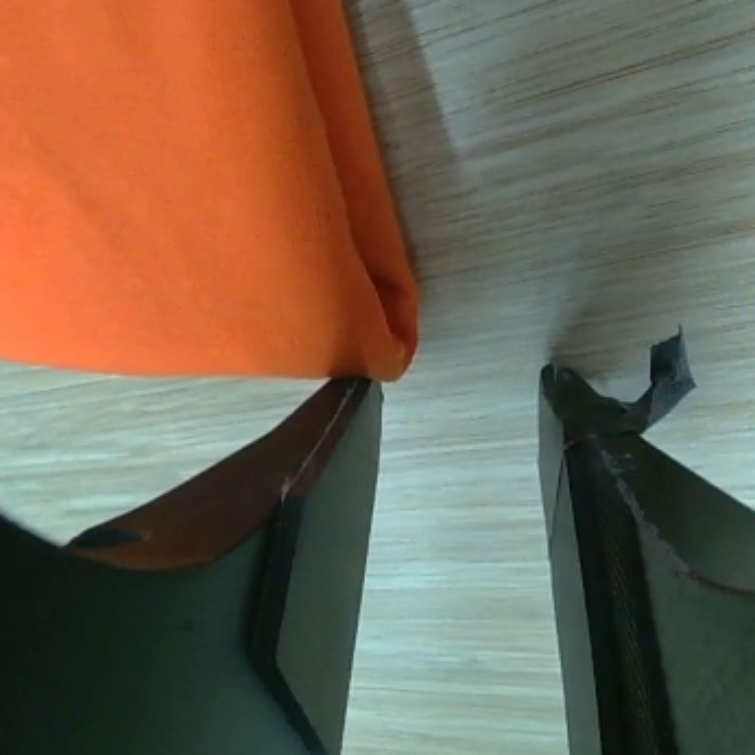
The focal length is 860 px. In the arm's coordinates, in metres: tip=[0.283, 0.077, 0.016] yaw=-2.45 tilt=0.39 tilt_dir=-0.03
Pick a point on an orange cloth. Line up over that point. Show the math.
Orange cloth: at (73, 140)
Spot straight below the gripper: (467, 362)
Gap right in the picture ≈ -0.057 m
Gap up in the picture ≈ 0.043 m
Picture right, in the arm's axes = (cos(yaw), sin(yaw)) = (cos(-2.45), sin(-2.45)) = (-0.770, -0.638)
Picture up, in the arm's axes = (-sin(yaw), cos(yaw)) = (0.638, -0.770)
Move = gap right × picture right + gap up × picture up = -0.057 × (-0.770, -0.638) + 0.043 × (0.638, -0.770) = (0.071, 0.003) m
Target = tip + move = (0.283, 0.077) + (0.071, 0.003) = (0.354, 0.080) m
Distance to move = √(0.071² + 0.003²) = 0.071 m
Already lined up (within 0.02 m)? 0.071 ≥ 0.02, so no
